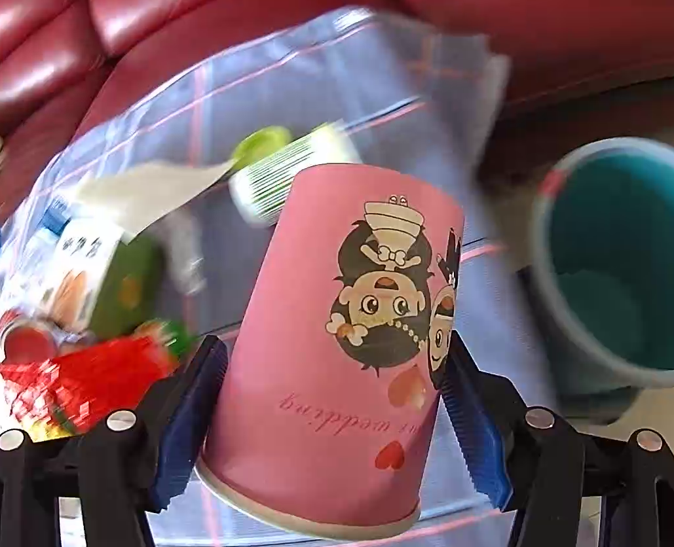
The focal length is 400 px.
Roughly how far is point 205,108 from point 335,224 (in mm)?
413

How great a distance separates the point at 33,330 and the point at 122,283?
89 mm

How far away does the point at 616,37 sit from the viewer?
408 millimetres

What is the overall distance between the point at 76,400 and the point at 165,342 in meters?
0.08

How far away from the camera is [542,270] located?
28.8cm

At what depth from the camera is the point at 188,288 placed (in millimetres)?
297

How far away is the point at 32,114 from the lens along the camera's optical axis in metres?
0.84

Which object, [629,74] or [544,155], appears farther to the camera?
[544,155]

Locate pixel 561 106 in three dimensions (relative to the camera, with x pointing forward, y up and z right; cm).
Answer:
(52.4, 25.4, 35.6)

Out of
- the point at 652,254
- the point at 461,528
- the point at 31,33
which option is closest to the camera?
the point at 461,528

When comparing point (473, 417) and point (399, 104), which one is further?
point (399, 104)

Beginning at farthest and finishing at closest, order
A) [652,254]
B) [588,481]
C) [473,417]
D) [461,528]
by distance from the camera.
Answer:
[652,254] → [461,528] → [473,417] → [588,481]

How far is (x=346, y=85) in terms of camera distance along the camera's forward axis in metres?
0.37

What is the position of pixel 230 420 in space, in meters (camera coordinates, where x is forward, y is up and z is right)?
(0.092, -0.037, -0.026)

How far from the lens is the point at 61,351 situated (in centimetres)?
25.8

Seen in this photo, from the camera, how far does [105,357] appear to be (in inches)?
9.44

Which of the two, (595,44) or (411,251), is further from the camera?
(595,44)

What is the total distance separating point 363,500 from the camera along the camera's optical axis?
83 mm

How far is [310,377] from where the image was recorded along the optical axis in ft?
0.29

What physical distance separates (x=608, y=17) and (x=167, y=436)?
69.2 cm

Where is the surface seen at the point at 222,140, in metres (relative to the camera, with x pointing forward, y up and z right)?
(0.394, 0.138, -0.120)

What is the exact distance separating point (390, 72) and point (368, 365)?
34.4 centimetres

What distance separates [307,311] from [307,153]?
20.2 cm
